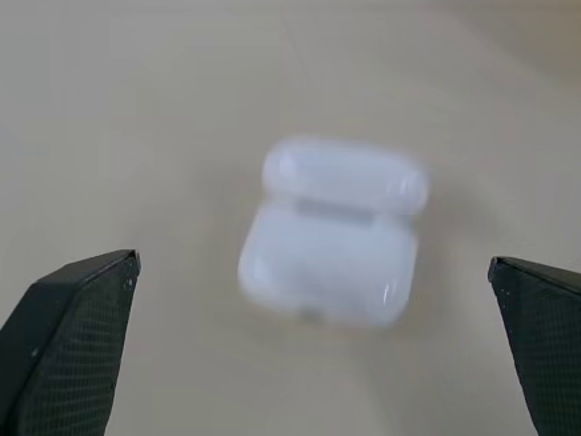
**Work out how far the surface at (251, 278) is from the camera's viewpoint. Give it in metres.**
0.16 m.

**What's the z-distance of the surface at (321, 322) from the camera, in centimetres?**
16 cm.

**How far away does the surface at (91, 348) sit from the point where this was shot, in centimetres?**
7 cm.

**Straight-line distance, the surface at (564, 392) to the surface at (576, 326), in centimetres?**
1 cm.

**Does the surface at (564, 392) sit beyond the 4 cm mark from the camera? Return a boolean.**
True

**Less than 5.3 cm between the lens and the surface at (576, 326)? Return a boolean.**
False

